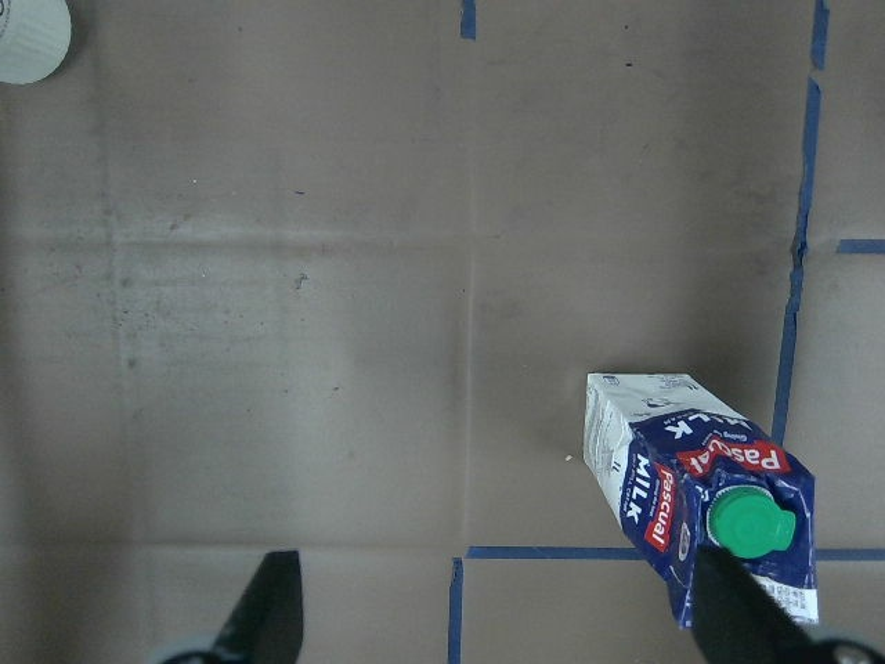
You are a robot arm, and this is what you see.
Quick sanity check: is the green cap closer than 30 centimeters to the end effector tips?
yes

